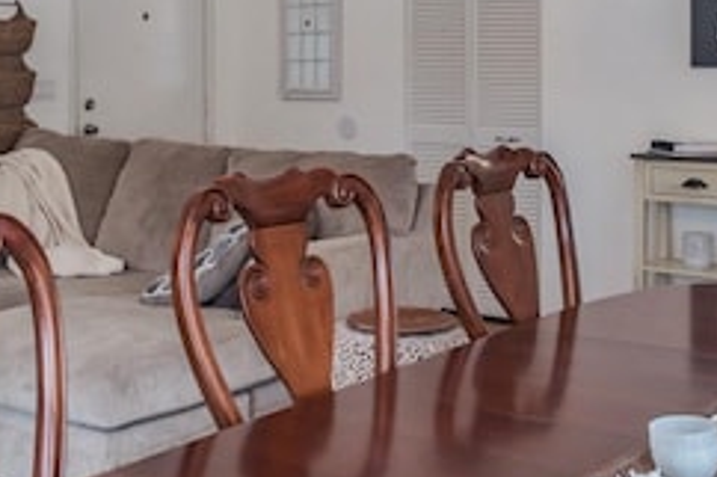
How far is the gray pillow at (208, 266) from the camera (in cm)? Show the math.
Endpoints: (151, 304), (241, 220)
Real size ~ 34.9 cm
Size in pixels = sqrt((241 - 151)**2 + (304 - 220)**2) = 123 px
Focal length ~ 1240 px
Distance from the camera = focal length * real size / size in pixels = 1240 * 34.9 / 123 = 351.8 cm
